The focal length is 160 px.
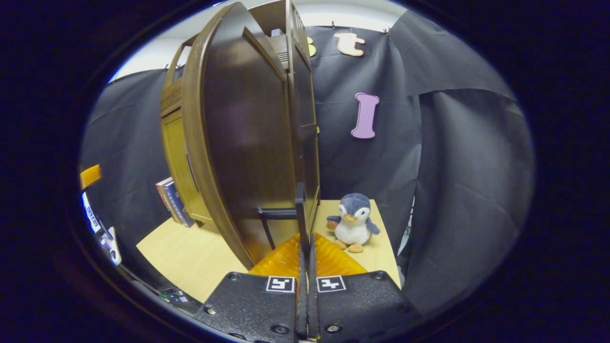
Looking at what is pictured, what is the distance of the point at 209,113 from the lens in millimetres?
65

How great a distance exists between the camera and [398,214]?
0.940 m

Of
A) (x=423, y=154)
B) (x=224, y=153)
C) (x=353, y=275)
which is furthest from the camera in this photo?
(x=423, y=154)

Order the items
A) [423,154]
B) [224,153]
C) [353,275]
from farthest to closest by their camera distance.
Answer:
1. [423,154]
2. [224,153]
3. [353,275]

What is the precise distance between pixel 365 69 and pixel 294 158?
86.7 centimetres

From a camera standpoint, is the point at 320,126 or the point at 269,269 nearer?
the point at 269,269

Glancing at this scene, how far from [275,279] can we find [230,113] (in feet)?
0.391

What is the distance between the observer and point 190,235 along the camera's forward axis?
0.554 metres

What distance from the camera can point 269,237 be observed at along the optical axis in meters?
0.145

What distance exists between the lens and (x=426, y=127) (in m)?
0.624

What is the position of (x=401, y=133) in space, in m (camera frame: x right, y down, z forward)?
(0.588, -0.298, 0.787)

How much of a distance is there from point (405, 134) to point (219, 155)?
1.008 meters

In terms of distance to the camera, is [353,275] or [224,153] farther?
[224,153]

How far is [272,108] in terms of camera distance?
19.3 cm

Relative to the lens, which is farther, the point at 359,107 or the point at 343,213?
the point at 359,107

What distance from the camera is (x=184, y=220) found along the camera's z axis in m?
0.585

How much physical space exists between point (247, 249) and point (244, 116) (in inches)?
4.74

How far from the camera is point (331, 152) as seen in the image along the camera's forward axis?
36.03 inches

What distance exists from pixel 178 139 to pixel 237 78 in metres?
0.528

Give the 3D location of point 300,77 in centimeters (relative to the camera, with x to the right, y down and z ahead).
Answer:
(-1.7, -31.7, 35.1)

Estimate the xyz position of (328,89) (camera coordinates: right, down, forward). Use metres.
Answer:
(0.126, -0.577, 0.763)

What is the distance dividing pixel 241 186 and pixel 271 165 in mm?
87

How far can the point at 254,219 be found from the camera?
12.1cm
